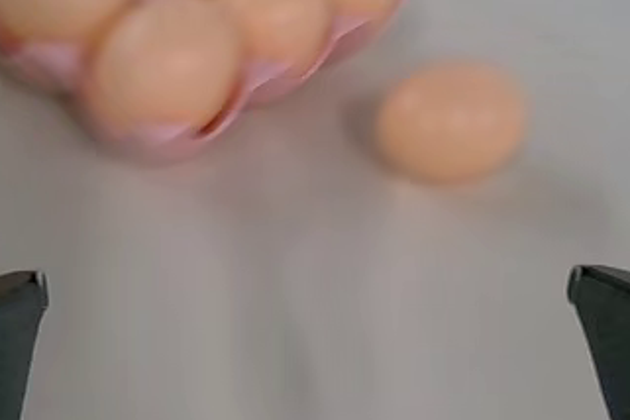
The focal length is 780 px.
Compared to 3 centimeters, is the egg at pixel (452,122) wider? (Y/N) Y
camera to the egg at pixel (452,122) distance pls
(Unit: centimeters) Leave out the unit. 21.9
